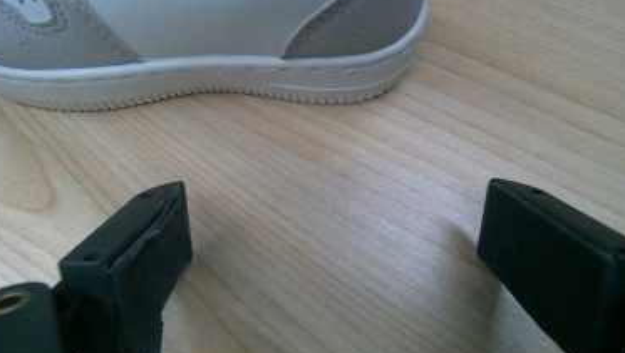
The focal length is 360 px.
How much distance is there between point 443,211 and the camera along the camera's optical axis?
0.358ft

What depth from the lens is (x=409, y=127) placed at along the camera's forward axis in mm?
123

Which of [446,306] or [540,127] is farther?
[540,127]

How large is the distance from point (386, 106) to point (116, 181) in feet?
0.30

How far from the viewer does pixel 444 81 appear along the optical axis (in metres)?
0.13

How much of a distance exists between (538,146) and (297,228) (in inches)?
3.32

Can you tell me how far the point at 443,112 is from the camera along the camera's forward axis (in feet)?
0.41

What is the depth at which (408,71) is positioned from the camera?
0.14 meters

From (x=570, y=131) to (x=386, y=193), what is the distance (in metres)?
0.07

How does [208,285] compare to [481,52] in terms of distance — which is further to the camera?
[481,52]

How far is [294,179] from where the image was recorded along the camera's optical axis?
11.3 centimetres

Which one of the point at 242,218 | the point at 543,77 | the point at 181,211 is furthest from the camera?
the point at 543,77

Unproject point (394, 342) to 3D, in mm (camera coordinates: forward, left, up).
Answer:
(92, -21, -42)

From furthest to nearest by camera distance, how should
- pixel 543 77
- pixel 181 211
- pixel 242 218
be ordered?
1. pixel 543 77
2. pixel 242 218
3. pixel 181 211

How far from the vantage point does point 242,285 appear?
0.10 meters

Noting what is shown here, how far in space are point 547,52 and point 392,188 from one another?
8.9 cm

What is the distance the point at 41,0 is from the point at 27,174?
0.05 m

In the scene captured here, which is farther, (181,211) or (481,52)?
(481,52)

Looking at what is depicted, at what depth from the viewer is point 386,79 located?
0.12m

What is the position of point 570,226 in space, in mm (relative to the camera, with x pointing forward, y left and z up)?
(66, -46, -9)

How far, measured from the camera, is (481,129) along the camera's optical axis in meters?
0.12

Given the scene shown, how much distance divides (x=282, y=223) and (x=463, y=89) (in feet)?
0.27

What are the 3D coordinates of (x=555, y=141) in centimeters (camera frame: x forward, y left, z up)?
(12.2, -8.1, 1.2)
